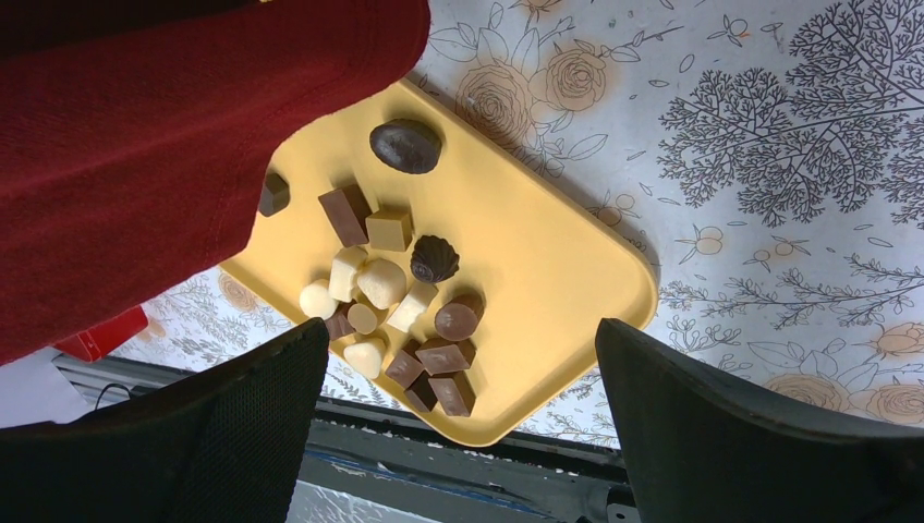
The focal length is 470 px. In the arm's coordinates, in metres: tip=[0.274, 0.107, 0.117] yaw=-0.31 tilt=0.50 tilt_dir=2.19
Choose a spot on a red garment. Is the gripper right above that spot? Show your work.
Red garment: pixel (148, 113)
Where the gripper would land: (550, 195)
Offset right in the picture ≈ -0.049 m
Offset up in the picture ≈ 0.072 m
Picture right, in the arm's axes = (cos(yaw), sin(yaw)) = (cos(-0.31), sin(-0.31)) = (0.952, -0.305)
Picture up, in the arm's axes = (-sin(yaw), cos(yaw)) = (0.305, 0.952)
Move = offset right · picture right + offset up · picture up = -0.049 · (0.952, -0.305) + 0.072 · (0.305, 0.952) = (-0.025, 0.083) m
Target = tip + move = (0.274, 0.107) + (-0.025, 0.083) = (0.249, 0.190) m
Length of the move = √((-0.025)² + 0.083²) = 0.087 m
Lined up (within 0.02 m)? 0.087 ≥ 0.02, so no
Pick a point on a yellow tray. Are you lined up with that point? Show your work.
Yellow tray: pixel (559, 275)
Where the gripper would land: (550, 195)
Offset right in the picture ≈ 0.008 m
Offset up in the picture ≈ -0.050 m
Picture right, in the arm's axes = (cos(yaw), sin(yaw)) = (cos(-0.31), sin(-0.31)) = (0.952, -0.305)
Picture up, in the arm's axes = (-sin(yaw), cos(yaw)) = (0.305, 0.952)
Move = offset right · picture right + offset up · picture up = 0.008 · (0.952, -0.305) + (-0.050) · (0.305, 0.952) = (-0.008, -0.050) m
Target = tip + move = (0.274, 0.107) + (-0.008, -0.050) = (0.266, 0.057) m
Length of the move = √((-0.008)² + (-0.050)²) = 0.051 m
Lined up (within 0.02 m)? 0.051 ≥ 0.02, so no
